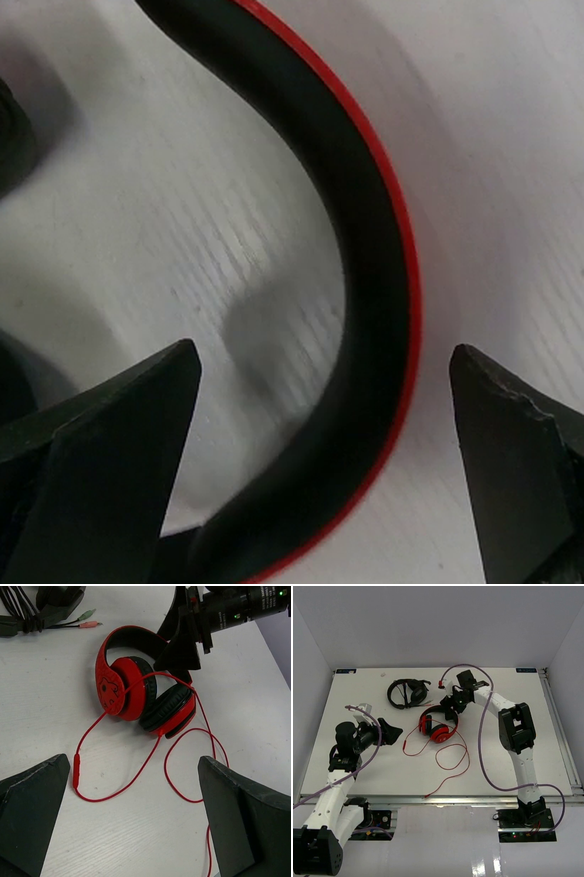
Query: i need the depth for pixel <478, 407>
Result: 121 mm
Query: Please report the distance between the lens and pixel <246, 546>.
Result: 143 mm
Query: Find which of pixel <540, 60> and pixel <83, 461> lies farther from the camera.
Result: Pixel <540, 60>
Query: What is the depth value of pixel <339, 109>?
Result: 113 mm
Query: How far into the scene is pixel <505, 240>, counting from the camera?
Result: 141 mm
